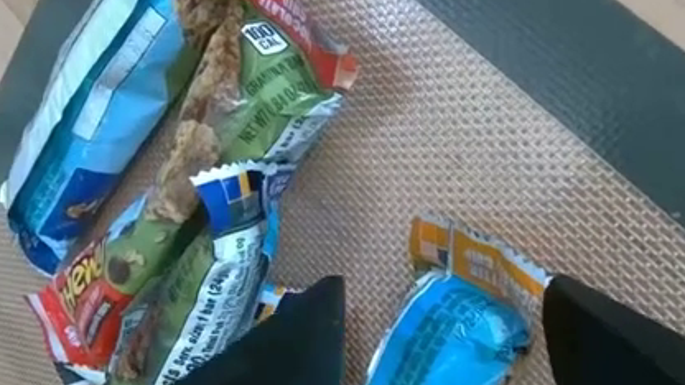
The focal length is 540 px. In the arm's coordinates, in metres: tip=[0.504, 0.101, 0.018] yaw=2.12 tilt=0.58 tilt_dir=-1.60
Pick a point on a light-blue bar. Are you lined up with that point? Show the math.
Light-blue bar: pixel (425, 375)
Going straight down, the gripper lands at: (444, 295)
Gap right in the picture: about -0.001 m
Gap up in the picture: about -0.016 m
Picture right, in the arm's axes = (cos(yaw), sin(yaw)) = (cos(2.12), sin(2.12)) = (-0.522, 0.853)
Picture up, in the arm's axes = (-sin(yaw), cos(yaw)) = (-0.853, -0.522)
Move = gap right * picture right + gap up * picture up = -0.001 * (-0.522, 0.853) + (-0.016) * (-0.853, -0.522) = (0.014, 0.007) m
Target = tip + move = (0.504, 0.101) + (0.014, 0.007) = (0.518, 0.108) m
Length of the move = sqrt(0.014^2 + 0.007^2) = 0.016 m
Lined up (within 0.02 m)? 0.016 < 0.02, so yes
